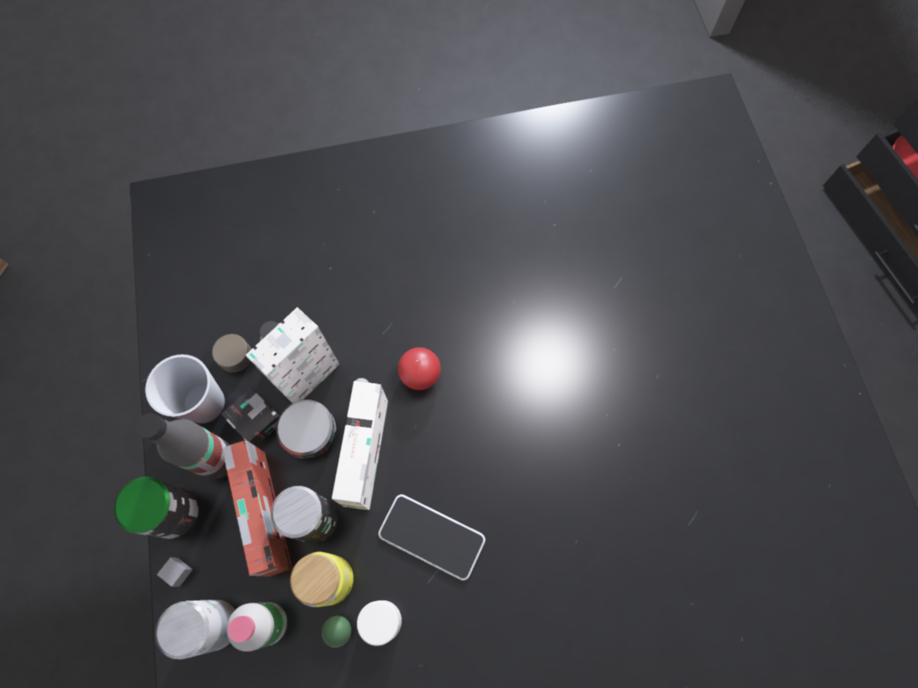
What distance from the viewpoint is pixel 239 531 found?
0.996m

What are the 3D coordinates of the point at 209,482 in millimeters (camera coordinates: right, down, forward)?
(-375, 208, 1020)

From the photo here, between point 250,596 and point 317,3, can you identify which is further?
point 317,3

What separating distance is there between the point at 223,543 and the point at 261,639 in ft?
0.579

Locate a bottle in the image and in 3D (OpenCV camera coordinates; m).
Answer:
(256, 626), at (-0.256, 0.357, 0.859)

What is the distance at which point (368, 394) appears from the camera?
0.965 metres

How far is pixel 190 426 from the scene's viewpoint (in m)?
0.892

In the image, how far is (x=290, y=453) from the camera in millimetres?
1021

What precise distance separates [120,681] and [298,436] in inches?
38.39

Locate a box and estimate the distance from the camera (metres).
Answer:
(294,356), 0.932 metres

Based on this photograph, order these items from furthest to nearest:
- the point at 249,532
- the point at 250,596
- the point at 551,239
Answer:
1. the point at 551,239
2. the point at 250,596
3. the point at 249,532

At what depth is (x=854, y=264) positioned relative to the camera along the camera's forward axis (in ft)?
6.103

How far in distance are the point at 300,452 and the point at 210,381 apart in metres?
0.163

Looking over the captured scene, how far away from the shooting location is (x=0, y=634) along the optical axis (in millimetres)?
1574

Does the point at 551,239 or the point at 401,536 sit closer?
the point at 401,536

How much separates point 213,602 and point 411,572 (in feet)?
0.888

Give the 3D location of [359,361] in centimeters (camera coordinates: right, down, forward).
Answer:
(-15.8, 2.9, 108.2)

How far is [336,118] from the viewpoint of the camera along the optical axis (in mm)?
2047

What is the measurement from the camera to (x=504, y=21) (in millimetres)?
2163
